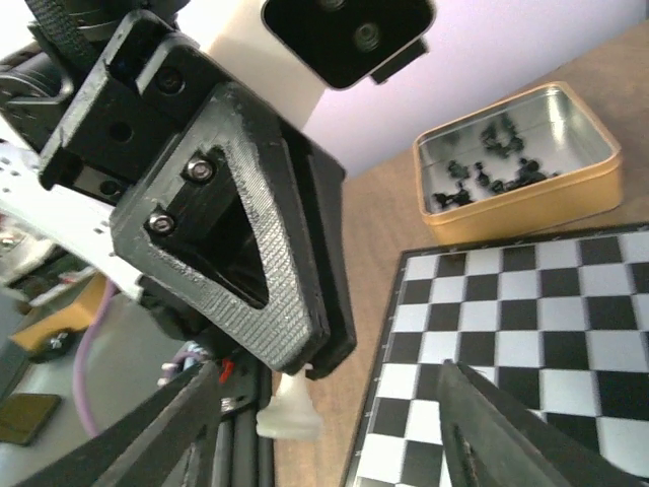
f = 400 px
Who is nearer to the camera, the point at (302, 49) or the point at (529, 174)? the point at (302, 49)
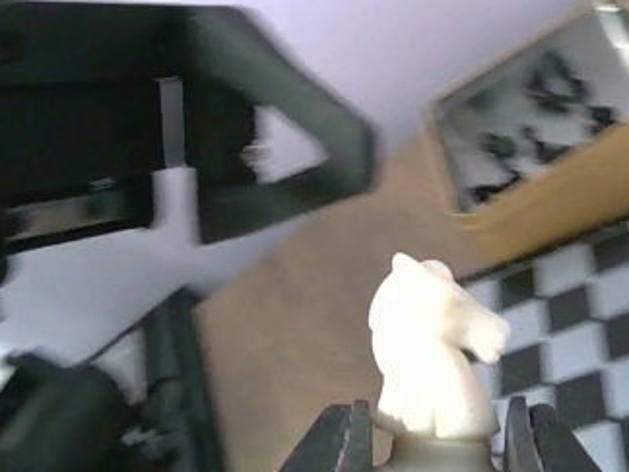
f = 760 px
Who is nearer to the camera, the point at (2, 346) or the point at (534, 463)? the point at (534, 463)
